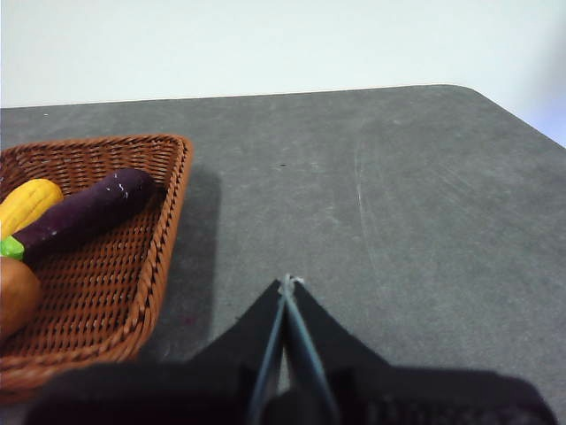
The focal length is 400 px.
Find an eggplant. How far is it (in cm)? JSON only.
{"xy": [97, 208], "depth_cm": 33.5}
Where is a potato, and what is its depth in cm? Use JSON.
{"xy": [20, 288], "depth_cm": 25.3}
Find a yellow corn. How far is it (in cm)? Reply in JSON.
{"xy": [30, 199], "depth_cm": 34.0}
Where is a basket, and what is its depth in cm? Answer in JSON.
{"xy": [103, 288], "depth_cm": 31.0}
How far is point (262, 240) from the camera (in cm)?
37.7
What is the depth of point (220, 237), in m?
0.382
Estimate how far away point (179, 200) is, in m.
0.326
